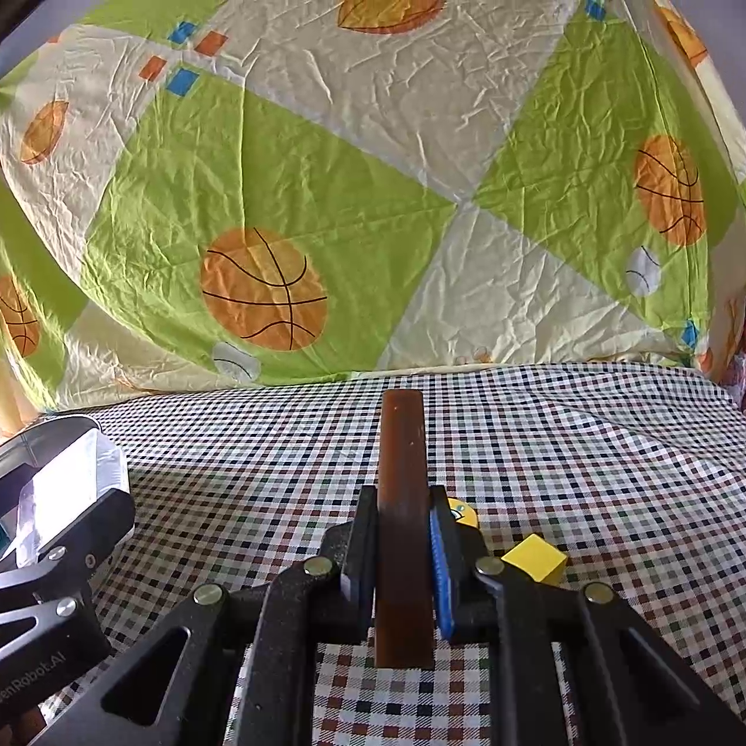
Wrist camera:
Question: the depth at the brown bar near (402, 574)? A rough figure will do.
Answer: 9 cm

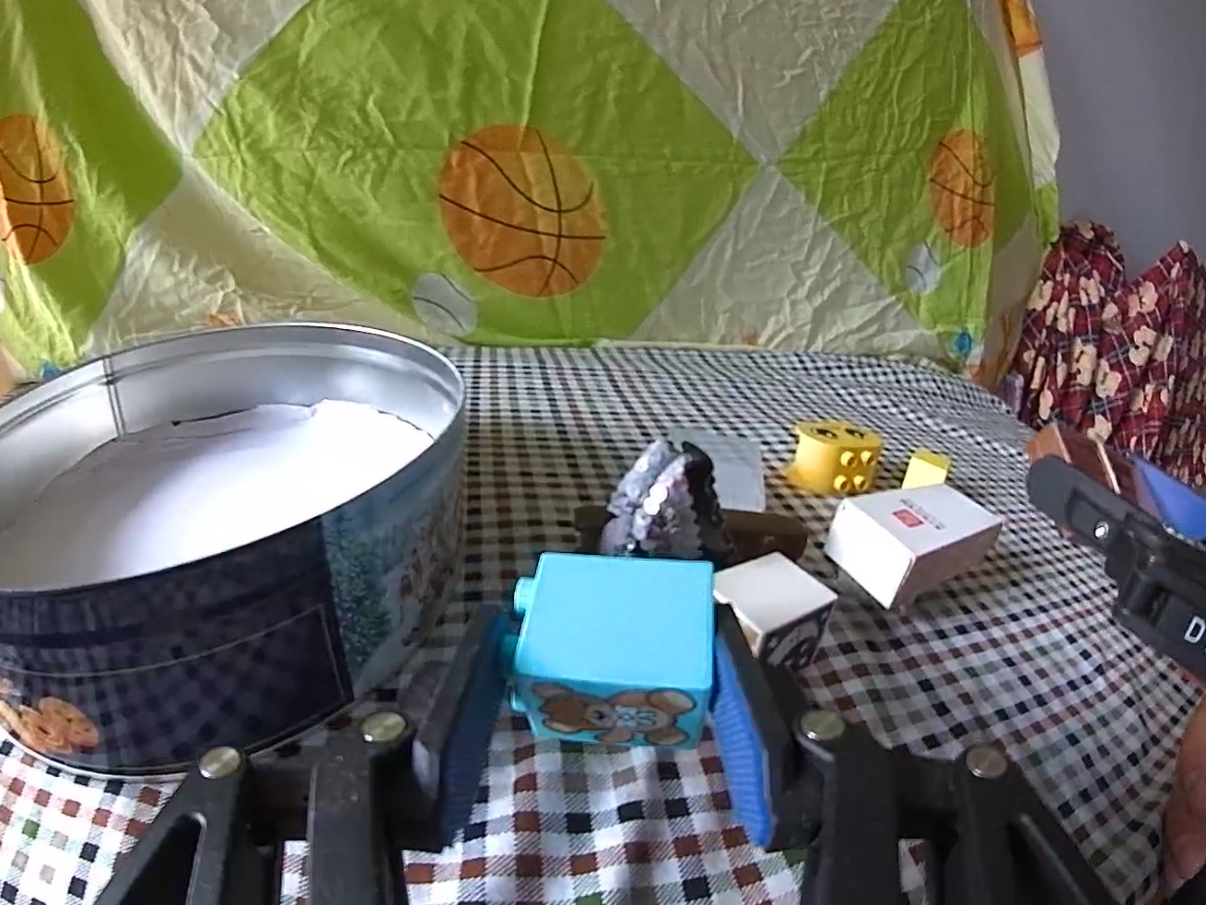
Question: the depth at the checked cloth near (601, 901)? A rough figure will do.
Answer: 10 cm

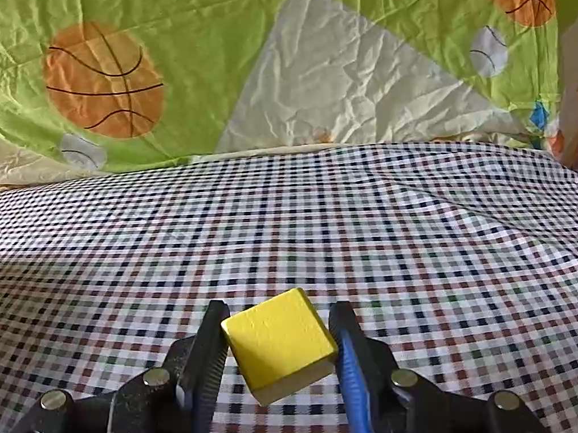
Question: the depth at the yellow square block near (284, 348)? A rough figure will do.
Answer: 10 cm

